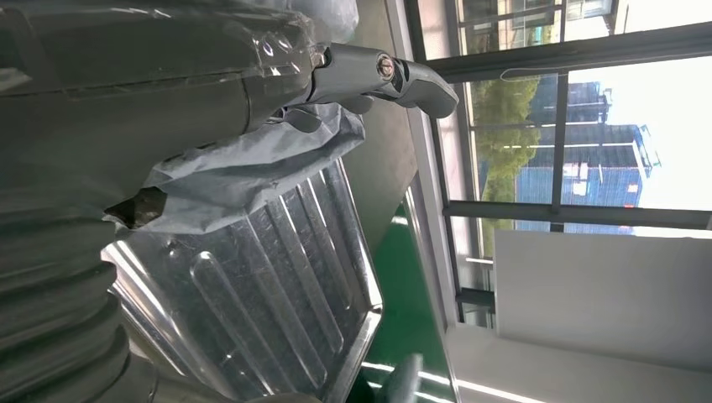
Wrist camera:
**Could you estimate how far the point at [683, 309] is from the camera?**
2.442 m

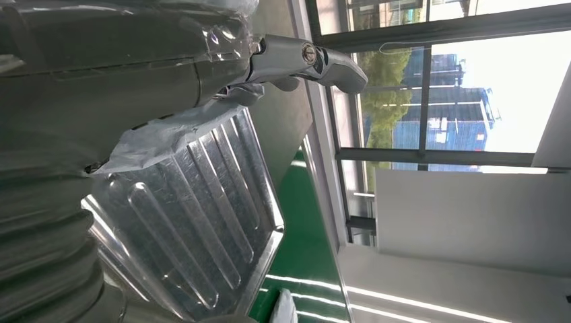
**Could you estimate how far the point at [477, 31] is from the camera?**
2.088 m

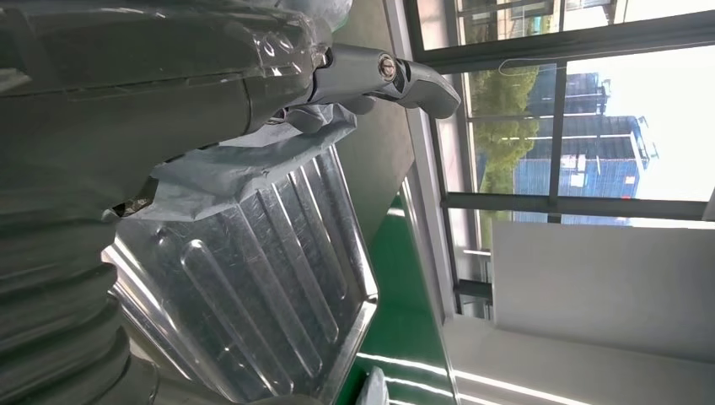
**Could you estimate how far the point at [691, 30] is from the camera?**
1.889 m

